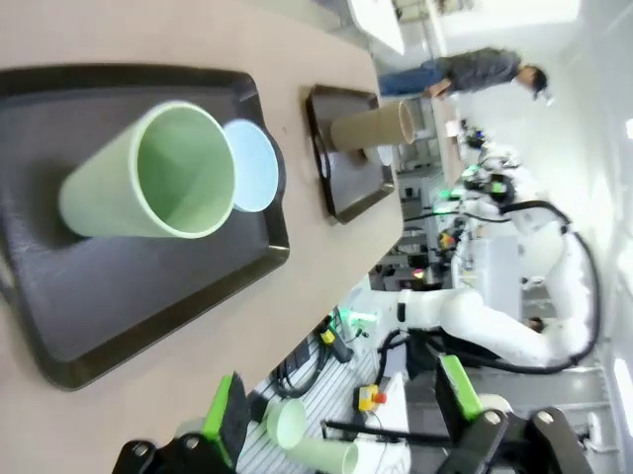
Q1. Which object has the greater depth, the spot at (594, 54) or the yellow button box seen at (368, 397)? Answer in JSON.
A1. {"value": "spot at (594, 54)"}

Q2. Is the spot at (295, 195) more than 3.5 feet from where the picture was taken? Answer in JSON.
A2. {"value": false}

Q3. i need the depth for the spot at (354, 405)
(in feet) Answer in JSON.
A3. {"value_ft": 3.6}

Q4. Depth to the spot at (397, 356), please. (in feet) Answer in JSON.
A4. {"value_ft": 8.0}

Q5. how far away is the yellow button box seen at (368, 397) from the spot at (594, 54)
(in feet) Answer in JSON.
A5. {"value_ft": 15.0}

Q6. Measure the straight-line distance from the spot at (616, 350) to the spot at (397, 356). (in feet) Answer in JSON.
A6. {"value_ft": 10.2}

Q7. Taking 10 feet as the threshold, is the spot at (417, 372) beyond it from the camera? Answer in JSON.
A7. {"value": false}

